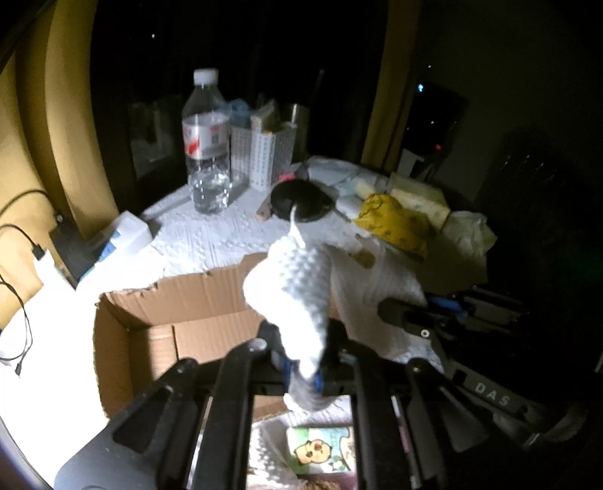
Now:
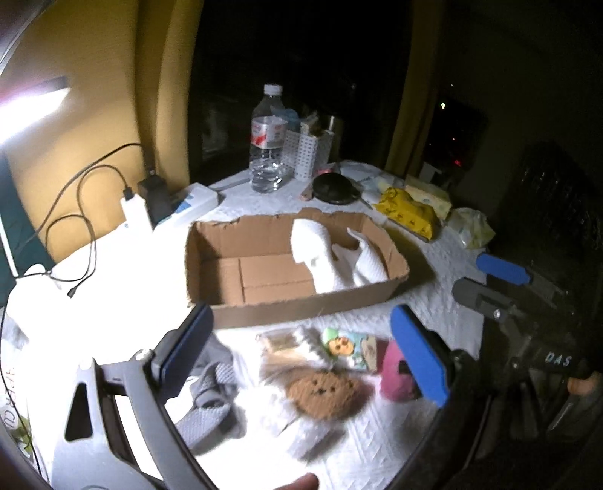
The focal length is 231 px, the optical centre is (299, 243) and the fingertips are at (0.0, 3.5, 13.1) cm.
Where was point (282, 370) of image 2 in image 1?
out of view
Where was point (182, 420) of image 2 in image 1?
out of view
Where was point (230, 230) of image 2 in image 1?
[150, 297]
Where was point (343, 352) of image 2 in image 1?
[317, 459]
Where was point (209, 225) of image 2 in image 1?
[122, 295]
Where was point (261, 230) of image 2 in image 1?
[192, 290]
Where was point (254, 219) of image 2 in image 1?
[178, 281]
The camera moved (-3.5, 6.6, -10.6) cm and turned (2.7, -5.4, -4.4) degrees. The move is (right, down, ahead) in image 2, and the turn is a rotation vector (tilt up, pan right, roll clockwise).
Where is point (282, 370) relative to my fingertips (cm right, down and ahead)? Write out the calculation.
Match in image 1: out of view, so can't triangulate
Depth ≈ 18.5 cm
Right of the camera ≈ -1.6 cm
Down from the camera ≈ 11.4 cm
From the fingertips = (right, down, depth) − fingertips = (-1.6, 11.4, 18.5) − (0.0, 3.5, 13.1) = (-1.6, 7.9, 5.4) cm
Between the fingers? no
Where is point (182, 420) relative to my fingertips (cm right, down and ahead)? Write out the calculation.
Match in image 1: out of view, so can't triangulate
Depth ≈ 14.2 cm
Right of the camera ≈ -10.6 cm
Down from the camera ≈ 15.9 cm
From the fingertips = (right, down, depth) − fingertips = (-10.6, 15.9, 14.2) − (0.0, 3.5, 13.1) = (-10.6, 12.4, 1.1) cm
Between the fingers? no
